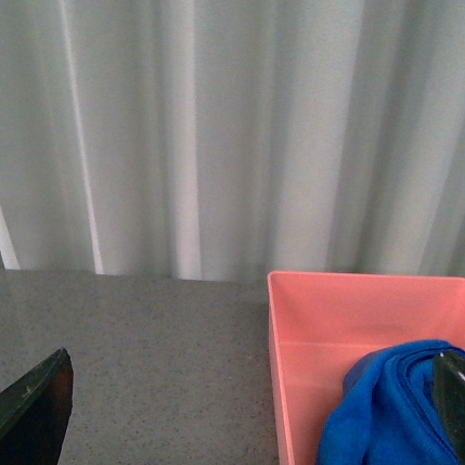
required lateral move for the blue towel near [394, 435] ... right
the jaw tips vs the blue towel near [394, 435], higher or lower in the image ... higher
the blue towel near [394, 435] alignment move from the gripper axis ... right: 15.4 cm; down: 25.0 cm
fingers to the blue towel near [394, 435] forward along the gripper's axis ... 17.8 cm
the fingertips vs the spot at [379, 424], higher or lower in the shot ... higher
